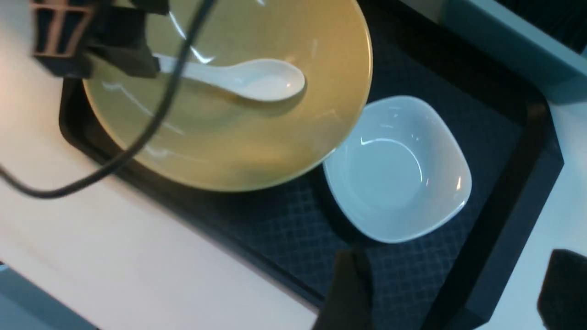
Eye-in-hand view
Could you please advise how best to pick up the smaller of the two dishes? Please grip it gently by its rim and keep clear of the larger dish next to it.
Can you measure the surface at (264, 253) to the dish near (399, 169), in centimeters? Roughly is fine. 15 cm
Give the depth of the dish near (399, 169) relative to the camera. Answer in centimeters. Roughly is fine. 41 cm
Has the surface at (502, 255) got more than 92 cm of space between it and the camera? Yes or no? no
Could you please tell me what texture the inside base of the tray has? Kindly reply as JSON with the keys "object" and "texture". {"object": "tray", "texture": "fine, grid-like"}
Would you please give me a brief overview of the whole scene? A black tray rests on a white surface, holding a large yellowish dish with a white spoon in it and a smaller, empty white dish beside it. Dark, blurry parts and a loose cable are visible close to the camera.
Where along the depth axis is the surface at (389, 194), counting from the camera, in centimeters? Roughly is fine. 40 cm
